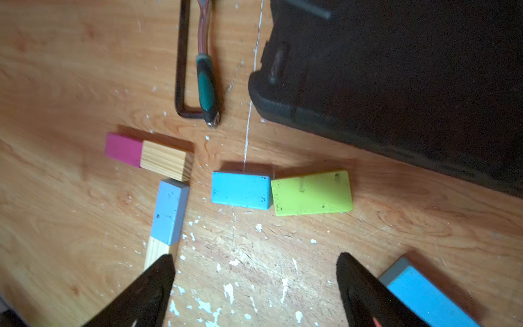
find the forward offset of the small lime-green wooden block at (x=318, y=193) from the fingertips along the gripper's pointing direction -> Something like 2.3 inches.
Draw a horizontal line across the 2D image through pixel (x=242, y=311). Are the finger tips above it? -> Yes.
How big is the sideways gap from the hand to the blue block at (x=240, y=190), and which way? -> My estimate is 0.6 inches left.
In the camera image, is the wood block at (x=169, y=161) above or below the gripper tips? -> In the camera image, the wood block at (x=169, y=161) is above the gripper tips.
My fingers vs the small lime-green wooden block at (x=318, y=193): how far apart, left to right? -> For the small lime-green wooden block at (x=318, y=193): 1.9 inches right.
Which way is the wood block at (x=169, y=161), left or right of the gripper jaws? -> Left, that's it.
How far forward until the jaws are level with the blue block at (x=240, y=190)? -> 3.1 inches in the pointing direction.
